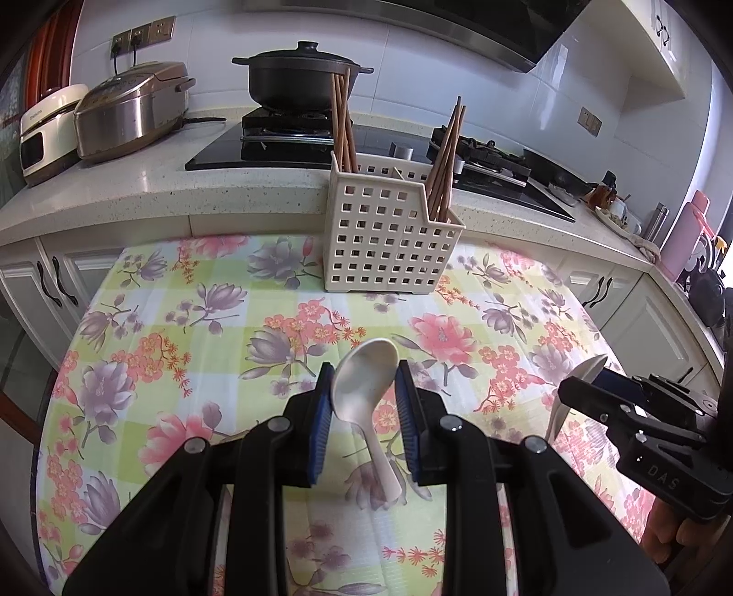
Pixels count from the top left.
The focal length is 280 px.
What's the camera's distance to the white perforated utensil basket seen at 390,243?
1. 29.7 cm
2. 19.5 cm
1. 29.7 cm
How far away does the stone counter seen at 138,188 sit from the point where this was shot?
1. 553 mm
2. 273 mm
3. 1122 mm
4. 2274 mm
2. 273 mm
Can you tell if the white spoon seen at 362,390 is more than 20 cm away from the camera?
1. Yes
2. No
2. No
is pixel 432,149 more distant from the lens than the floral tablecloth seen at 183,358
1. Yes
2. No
1. Yes
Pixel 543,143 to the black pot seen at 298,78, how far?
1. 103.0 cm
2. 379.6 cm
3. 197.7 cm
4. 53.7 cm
1. 103.0 cm
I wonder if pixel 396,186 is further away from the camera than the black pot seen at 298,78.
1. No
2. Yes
1. No
